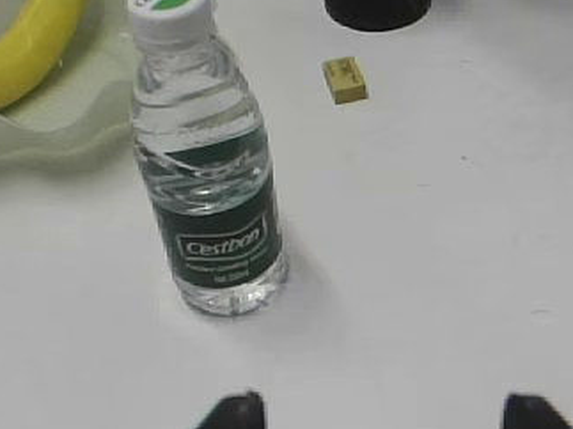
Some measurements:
What depth would a depth sensor at the camera report for the spot at pixel (x=407, y=144)? Answer: Roughly 52.1 centimetres.
What depth would a depth sensor at the camera report for the spot at pixel (x=541, y=256)? Answer: Roughly 45.0 centimetres.
What depth would a depth sensor at the camera report for the spot at pixel (x=559, y=302)? Answer: Roughly 42.8 centimetres.
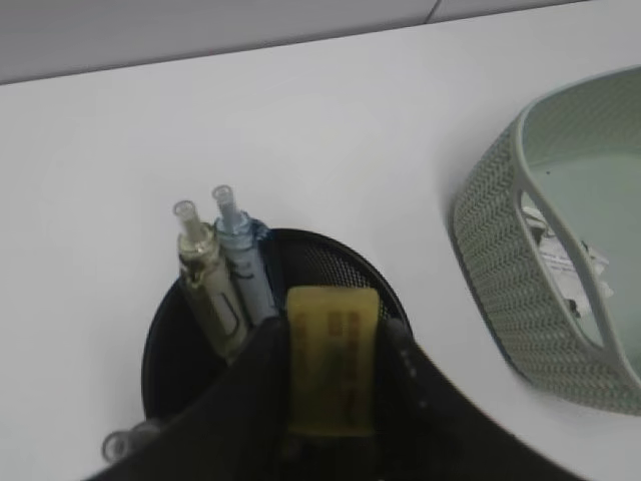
What depth would a depth sensor at the camera report for the spot at pixel (x=332, y=50)? Answer: Roughly 31.5 centimetres.
What depth would a depth sensor at the camera report for the spot at pixel (x=173, y=234)? Answer: Roughly 25.0 centimetres.
What depth would a depth sensor at the camera report for the spot at pixel (x=551, y=49)? Answer: Roughly 36.2 centimetres.
